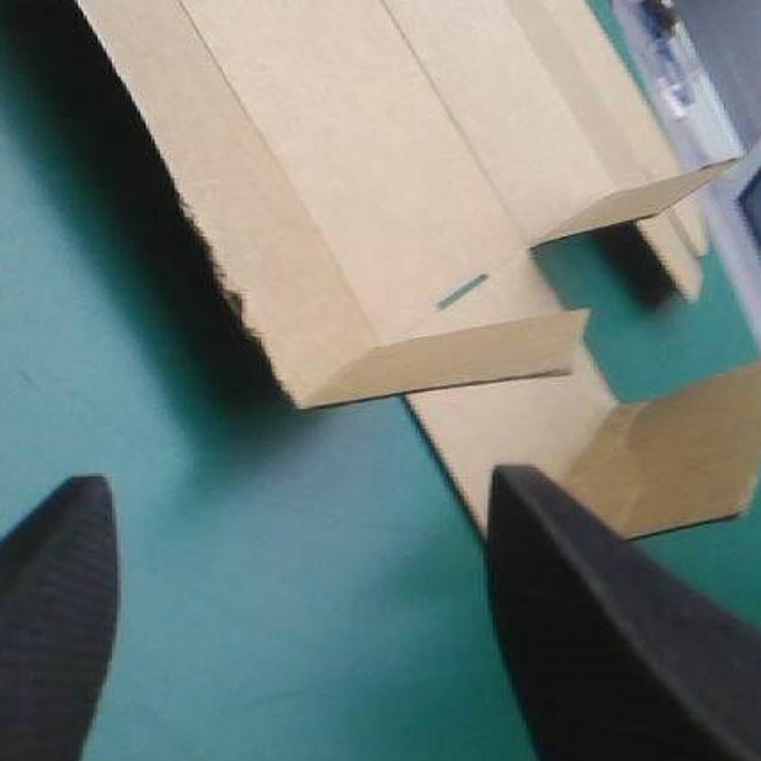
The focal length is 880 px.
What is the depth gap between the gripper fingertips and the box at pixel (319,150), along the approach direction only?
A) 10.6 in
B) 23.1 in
A

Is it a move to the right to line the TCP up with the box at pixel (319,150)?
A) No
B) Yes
B

